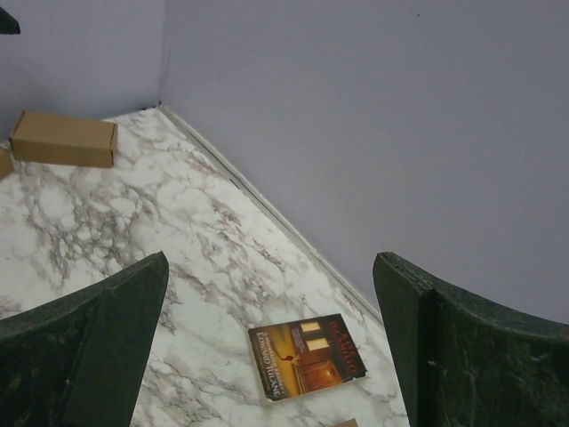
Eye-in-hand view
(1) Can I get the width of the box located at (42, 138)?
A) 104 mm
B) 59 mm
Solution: A)
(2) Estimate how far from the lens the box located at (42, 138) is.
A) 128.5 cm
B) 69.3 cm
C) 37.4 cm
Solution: B)
